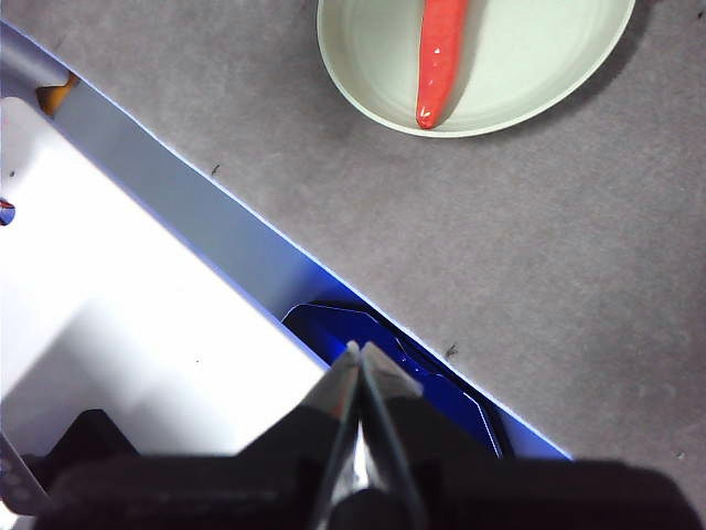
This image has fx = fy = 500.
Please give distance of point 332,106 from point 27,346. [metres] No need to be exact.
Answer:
0.30 metres
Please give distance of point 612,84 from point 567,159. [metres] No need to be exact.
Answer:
0.05 metres
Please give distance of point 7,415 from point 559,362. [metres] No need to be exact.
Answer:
0.40 metres
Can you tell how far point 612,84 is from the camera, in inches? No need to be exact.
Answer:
12 inches
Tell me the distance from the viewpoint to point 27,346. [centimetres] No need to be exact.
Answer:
39 centimetres
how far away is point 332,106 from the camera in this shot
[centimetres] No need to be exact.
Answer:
36 centimetres
